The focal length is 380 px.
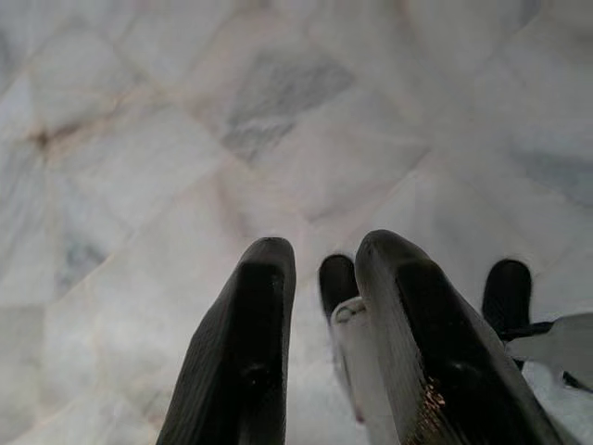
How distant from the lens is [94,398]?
27.23 inches

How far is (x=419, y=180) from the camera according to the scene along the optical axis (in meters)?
0.667

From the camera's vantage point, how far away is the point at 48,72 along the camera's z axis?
79.1cm

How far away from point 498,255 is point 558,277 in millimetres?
105

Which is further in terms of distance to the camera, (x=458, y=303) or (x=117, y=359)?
(x=117, y=359)

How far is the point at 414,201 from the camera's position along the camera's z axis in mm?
665

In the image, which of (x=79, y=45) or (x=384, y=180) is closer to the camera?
(x=384, y=180)

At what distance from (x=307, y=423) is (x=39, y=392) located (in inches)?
19.79

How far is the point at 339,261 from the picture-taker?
2.169 ft

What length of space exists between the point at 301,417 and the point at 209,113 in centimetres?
57.2

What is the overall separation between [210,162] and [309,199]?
195mm

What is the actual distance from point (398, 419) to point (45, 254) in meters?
0.819

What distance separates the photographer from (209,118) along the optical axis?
2.302 feet

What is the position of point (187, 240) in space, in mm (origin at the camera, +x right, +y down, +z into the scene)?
(-208, 35, 695)

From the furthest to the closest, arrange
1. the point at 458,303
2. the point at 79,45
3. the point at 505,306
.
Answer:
the point at 79,45 > the point at 505,306 > the point at 458,303

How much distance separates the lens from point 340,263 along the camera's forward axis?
659 millimetres

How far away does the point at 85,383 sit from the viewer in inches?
27.34

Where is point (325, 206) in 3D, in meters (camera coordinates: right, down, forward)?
(0.044, -0.028, 0.676)

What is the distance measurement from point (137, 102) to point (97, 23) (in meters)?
0.233

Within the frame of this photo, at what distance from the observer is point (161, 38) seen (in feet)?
2.456

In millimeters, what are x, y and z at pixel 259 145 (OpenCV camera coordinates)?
(-75, -140, 691)

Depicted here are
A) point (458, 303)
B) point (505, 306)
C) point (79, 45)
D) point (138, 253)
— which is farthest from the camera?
point (79, 45)

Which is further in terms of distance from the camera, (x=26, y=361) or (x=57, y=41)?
(x=57, y=41)
